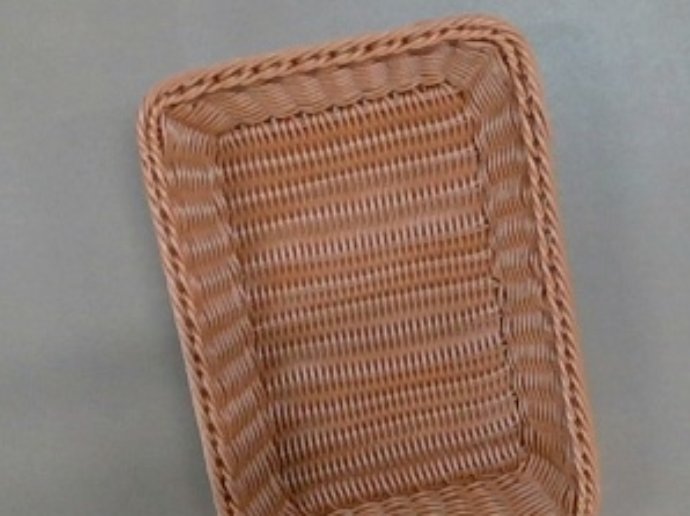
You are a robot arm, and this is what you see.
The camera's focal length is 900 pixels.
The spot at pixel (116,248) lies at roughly 625 millimetres from the camera.
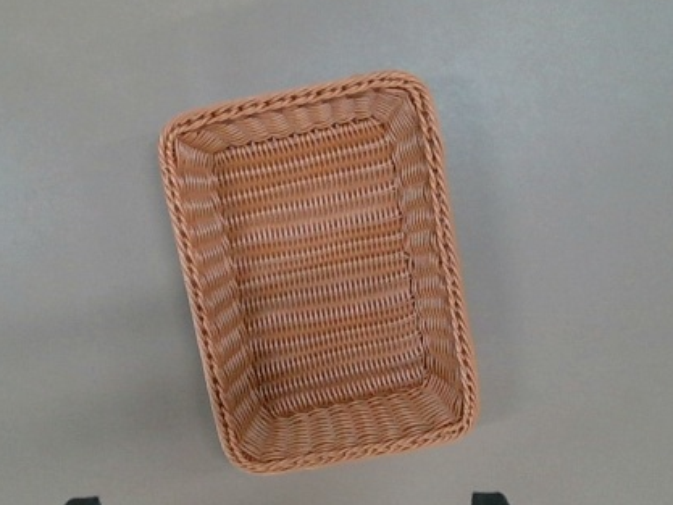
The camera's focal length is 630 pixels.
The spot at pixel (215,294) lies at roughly 588 millimetres from the camera.
